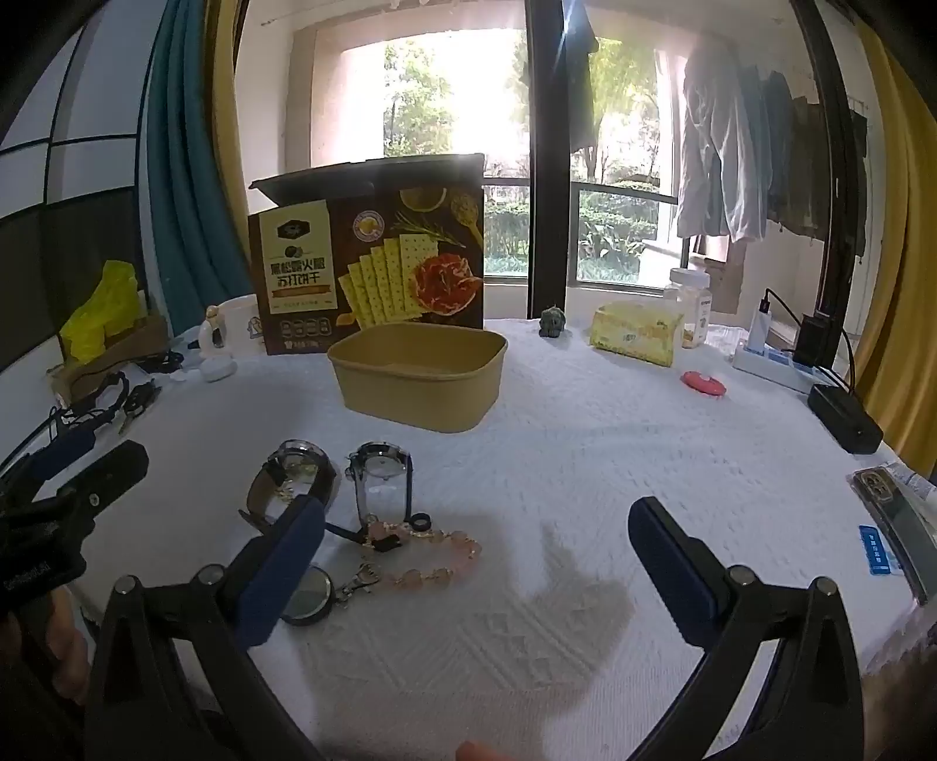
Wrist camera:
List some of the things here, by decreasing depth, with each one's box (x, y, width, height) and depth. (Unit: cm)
- small green figurine: [539, 306, 27, 32]; 51.2 cm
- white plastic bottle: [664, 268, 48, 80]; 43.6 cm
- cracker box: [249, 181, 235, 173]; 42.4 cm
- yellow tissue pack: [590, 297, 93, 70]; 42.3 cm
- red oval object: [681, 371, 45, 26]; 34.5 cm
- brown paper bowl: [327, 322, 180, 111]; 27.6 cm
- wristwatch: [239, 440, 102, 93]; 23.4 cm

